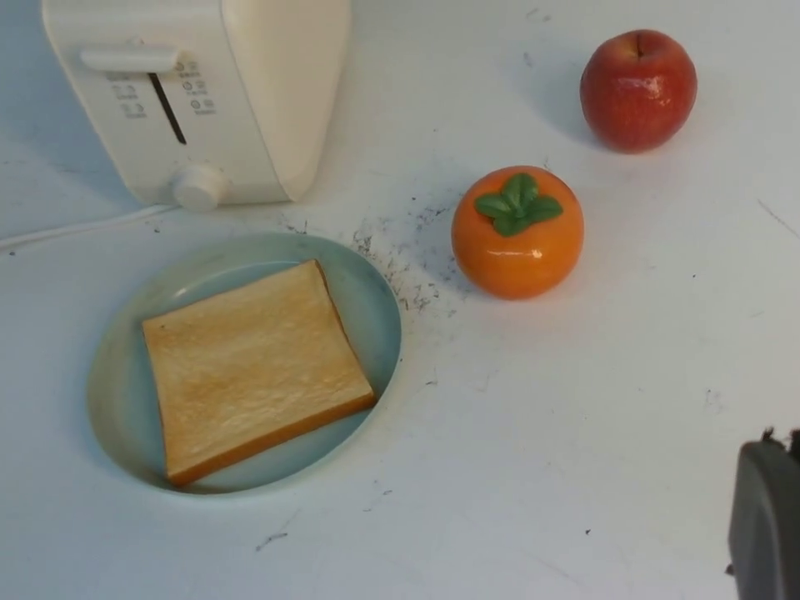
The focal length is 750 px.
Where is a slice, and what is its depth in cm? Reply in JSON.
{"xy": [259, 376], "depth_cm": 42.3}
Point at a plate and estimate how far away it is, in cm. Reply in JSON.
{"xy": [233, 263], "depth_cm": 51.0}
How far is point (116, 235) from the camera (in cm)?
54.7
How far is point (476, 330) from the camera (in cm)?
47.1
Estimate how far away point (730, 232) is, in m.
0.505
